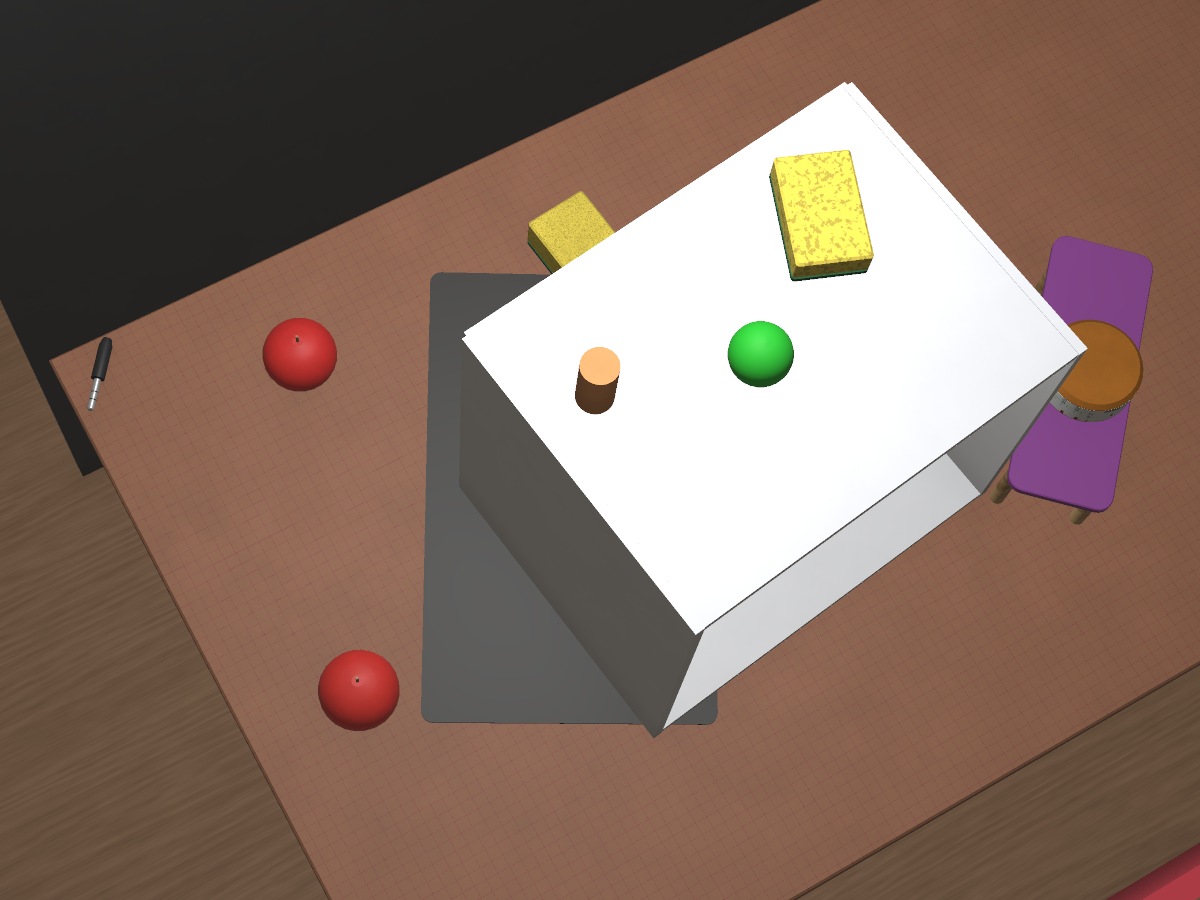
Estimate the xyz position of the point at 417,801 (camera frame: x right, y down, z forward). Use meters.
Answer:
(-0.152, 0.293, 1.766)

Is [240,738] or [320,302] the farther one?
[240,738]

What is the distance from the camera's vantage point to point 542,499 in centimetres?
164.0

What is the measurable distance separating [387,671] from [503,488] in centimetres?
18.1

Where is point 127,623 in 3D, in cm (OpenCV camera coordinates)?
(-55.2, 20.3, 247.4)

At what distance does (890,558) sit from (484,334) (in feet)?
1.59

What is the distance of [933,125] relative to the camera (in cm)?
203.0

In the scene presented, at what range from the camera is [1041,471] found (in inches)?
71.43

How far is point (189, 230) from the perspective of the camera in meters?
2.14

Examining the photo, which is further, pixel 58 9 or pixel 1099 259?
pixel 1099 259

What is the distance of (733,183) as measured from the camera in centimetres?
162.6

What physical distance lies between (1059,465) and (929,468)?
0.409ft

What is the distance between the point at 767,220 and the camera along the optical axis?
63.64 inches

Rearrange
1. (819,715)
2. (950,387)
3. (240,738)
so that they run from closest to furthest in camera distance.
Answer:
(950,387)
(819,715)
(240,738)

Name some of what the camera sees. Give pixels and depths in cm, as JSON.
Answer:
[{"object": "sponge", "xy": [821, 215], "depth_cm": 158.9}, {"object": "can", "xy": [1100, 374], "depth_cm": 181.2}]

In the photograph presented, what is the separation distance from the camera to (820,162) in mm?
1605

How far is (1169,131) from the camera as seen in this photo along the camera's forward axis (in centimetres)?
204.5

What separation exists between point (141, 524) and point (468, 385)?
1.243ft
